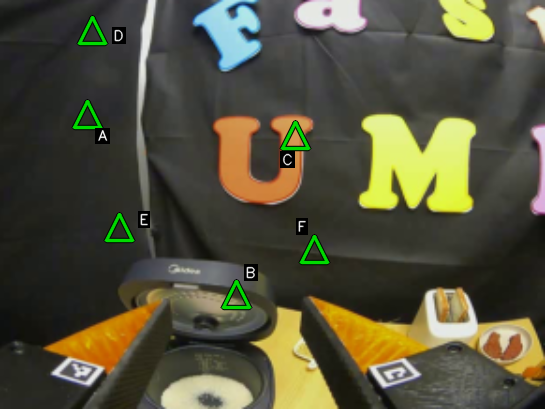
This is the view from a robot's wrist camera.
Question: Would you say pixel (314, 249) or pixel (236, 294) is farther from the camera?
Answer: Comparing pixel (314, 249) with pixel (236, 294), the object at greater depth is pixel (314, 249).

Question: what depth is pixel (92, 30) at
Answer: As far as I can tell, pixel (92, 30) is 0.656m from the camera.

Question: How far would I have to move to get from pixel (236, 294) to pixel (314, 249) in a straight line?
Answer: Between pixel (236, 294) and pixel (314, 249), the distance is 0.585m.

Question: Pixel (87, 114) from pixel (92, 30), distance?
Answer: In the real scene, pixel (87, 114) and pixel (92, 30) are separated by 0.369m, point to point.

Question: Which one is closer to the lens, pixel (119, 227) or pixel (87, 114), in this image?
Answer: Between pixel (119, 227) and pixel (87, 114), the lens is nearest to pixel (87, 114).

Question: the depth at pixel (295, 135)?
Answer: Along the camera's viewing axis, pixel (295, 135) is 0.821m out.

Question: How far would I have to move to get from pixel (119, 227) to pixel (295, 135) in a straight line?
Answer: The segment joining pixel (119, 227) and pixel (295, 135) has a length of 0.717m.

